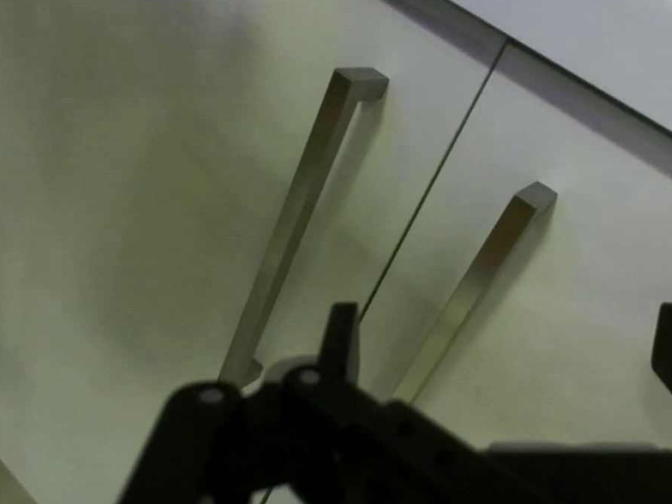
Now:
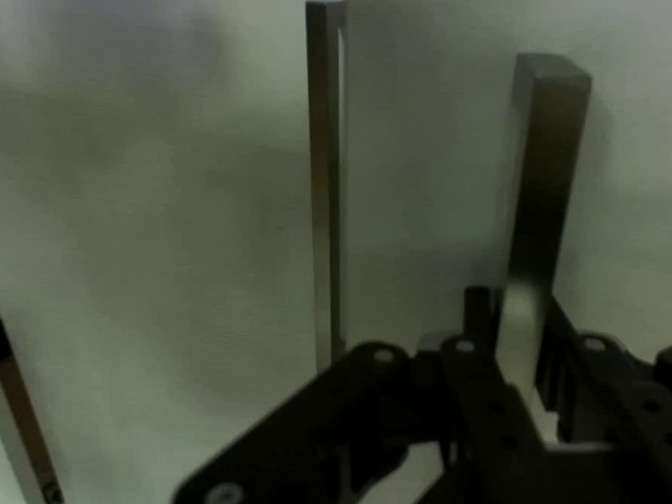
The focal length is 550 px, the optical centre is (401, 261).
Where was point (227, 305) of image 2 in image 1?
[163, 273]
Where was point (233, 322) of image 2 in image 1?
[163, 290]
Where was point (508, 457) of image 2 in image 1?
on the gripper
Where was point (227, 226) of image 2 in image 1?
[191, 206]
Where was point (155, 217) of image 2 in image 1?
[127, 164]
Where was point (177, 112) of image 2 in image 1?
[184, 84]
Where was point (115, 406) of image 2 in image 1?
[24, 303]
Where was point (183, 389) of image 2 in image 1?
[94, 322]
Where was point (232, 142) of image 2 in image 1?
[224, 138]
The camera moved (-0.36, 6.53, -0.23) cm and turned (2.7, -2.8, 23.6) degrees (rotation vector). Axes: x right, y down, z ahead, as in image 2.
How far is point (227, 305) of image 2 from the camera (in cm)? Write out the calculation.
In image 1: (163, 273)
Lens distortion: small
Corrected for the turn = (163, 273) rotated by (-2.7, 2.8, -23.6) degrees = (222, 386)
Parallax in y = 386 - 305 = 81 px
Pixels from centre = 386 - 261 = 125 px
Depth = (focal length × move down - pixels from centre × move ahead) / parallax = (550 × 6.53 - 125 × (-0.23)) / 81 = (3591.5 - (-28.75)) / 81 = 3620.25 / 81 = 44.7 cm
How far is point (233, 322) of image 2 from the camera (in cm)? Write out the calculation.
In image 1: (163, 290)
Lens distortion: small
Corrected for the turn = (163, 290) rotated by (-2.7, 2.8, -23.6) degrees = (228, 401)
Parallax in y = 401 - 322 = 79 px
Pixels from centre = 401 - 261 = 140 px
Depth = (focal length × move down - pixels from centre × move ahead) / parallax = (550 × 6.53 - 140 × (-0.23)) / 79 = (3591.5 - (-32.2)) / 79 = 3623.7 / 79 = 45.9 cm
